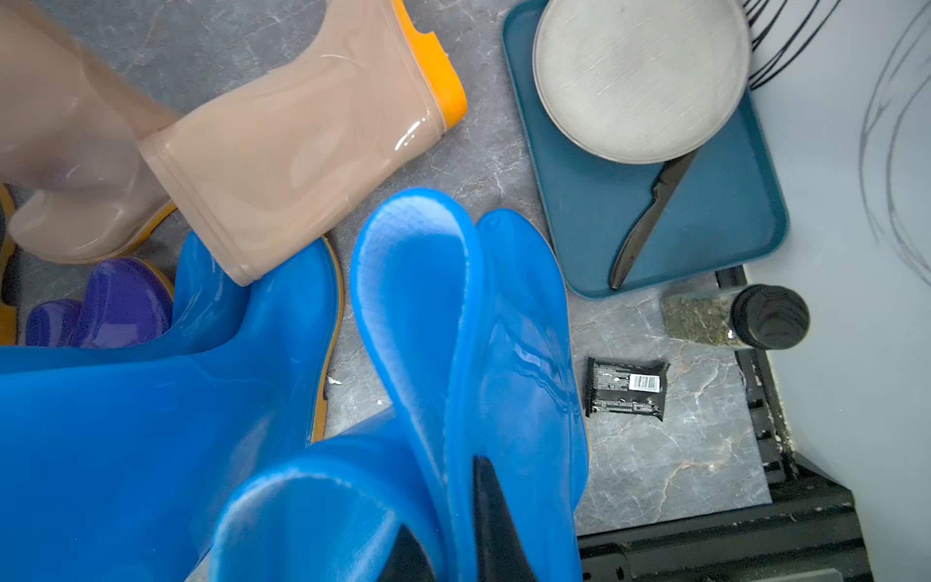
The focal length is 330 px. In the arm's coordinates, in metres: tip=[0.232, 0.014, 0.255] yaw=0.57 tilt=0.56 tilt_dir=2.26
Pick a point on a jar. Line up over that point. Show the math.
Jar: pixel (730, 317)
Spot straight below the gripper: (457, 475)
Error right in the picture ≈ 0.190 m
Error up in the picture ≈ 0.047 m
Picture right, in the arm's axes = (cos(yaw), sin(yaw)) = (cos(0.57), sin(0.57)) = (0.842, 0.540)
Picture up, in the arm's axes = (-sin(yaw), cos(yaw)) = (-0.540, 0.842)
Move = error right · picture right + error up · picture up = 0.190 · (0.842, 0.540) + 0.047 · (-0.540, 0.842) = (0.135, 0.142) m
Target = tip + move = (0.232, 0.014) + (0.135, 0.142) = (0.367, 0.156) m
Distance to move = √(0.135² + 0.142²) = 0.196 m
Lined up before moving (within 0.02 m)? 0.196 ≥ 0.02, so no
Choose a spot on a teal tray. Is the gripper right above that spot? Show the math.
Teal tray: pixel (730, 237)
Spot straight below the gripper: (457, 475)
Error right in the picture ≈ 0.256 m
Error up in the picture ≈ 0.123 m
Picture right, in the arm's axes = (cos(yaw), sin(yaw)) = (cos(0.57), sin(0.57)) = (0.842, 0.540)
Picture up, in the arm's axes = (-sin(yaw), cos(yaw)) = (-0.540, 0.842)
Move = error right · picture right + error up · picture up = 0.256 · (0.842, 0.540) + 0.123 · (-0.540, 0.842) = (0.149, 0.242) m
Target = tip + move = (0.232, 0.014) + (0.149, 0.242) = (0.381, 0.256) m
Distance to move = √(0.149² + 0.242²) = 0.284 m
Lined up (within 0.02 m)? 0.284 ≥ 0.02, so no
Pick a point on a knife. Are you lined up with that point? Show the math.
Knife: pixel (650, 217)
Spot straight below the gripper: (457, 475)
Error right in the picture ≈ 0.179 m
Error up in the picture ≈ 0.143 m
Picture right, in the arm's axes = (cos(yaw), sin(yaw)) = (cos(0.57), sin(0.57)) = (0.842, 0.540)
Picture up, in the arm's axes = (-sin(yaw), cos(yaw)) = (-0.540, 0.842)
Move = error right · picture right + error up · picture up = 0.179 · (0.842, 0.540) + 0.143 · (-0.540, 0.842) = (0.073, 0.217) m
Target = tip + move = (0.232, 0.014) + (0.073, 0.217) = (0.305, 0.231) m
Distance to move = √(0.073² + 0.217²) = 0.229 m
Lined up (within 0.02 m)? 0.229 ≥ 0.02, so no
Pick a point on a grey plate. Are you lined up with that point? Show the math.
Grey plate: pixel (640, 75)
Spot straight below the gripper: (457, 475)
Error right in the picture ≈ 0.170 m
Error up in the picture ≈ 0.280 m
Picture right, in the arm's axes = (cos(yaw), sin(yaw)) = (cos(0.57), sin(0.57)) = (0.842, 0.540)
Picture up, in the arm's axes = (-sin(yaw), cos(yaw)) = (-0.540, 0.842)
Move = error right · picture right + error up · picture up = 0.170 · (0.842, 0.540) + 0.280 · (-0.540, 0.842) = (-0.008, 0.328) m
Target = tip + move = (0.232, 0.014) + (-0.008, 0.328) = (0.224, 0.342) m
Distance to move = √((-0.008)² + 0.328²) = 0.328 m
Lined up (within 0.02 m)? 0.328 ≥ 0.02, so no
